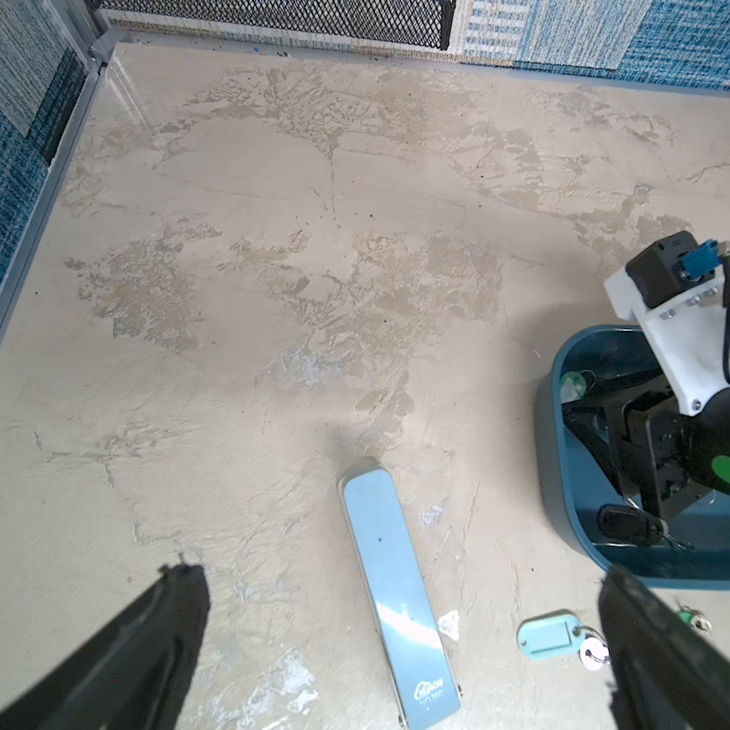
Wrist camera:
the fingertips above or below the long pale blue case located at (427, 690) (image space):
above
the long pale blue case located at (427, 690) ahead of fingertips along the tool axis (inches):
2.5
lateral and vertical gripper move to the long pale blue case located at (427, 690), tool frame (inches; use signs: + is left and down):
(-0.5, 6.9)
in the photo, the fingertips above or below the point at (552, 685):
above
